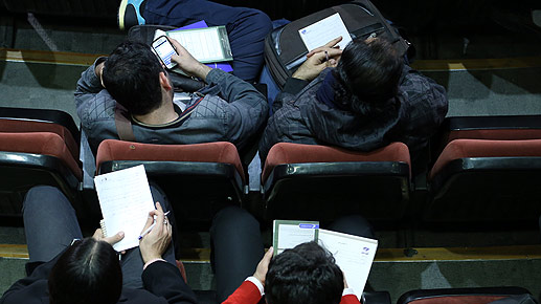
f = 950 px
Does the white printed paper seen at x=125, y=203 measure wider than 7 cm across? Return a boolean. True
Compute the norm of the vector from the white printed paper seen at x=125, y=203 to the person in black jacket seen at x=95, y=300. Roughly 52.6 cm.
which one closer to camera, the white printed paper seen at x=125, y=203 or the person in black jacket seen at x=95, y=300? The person in black jacket.
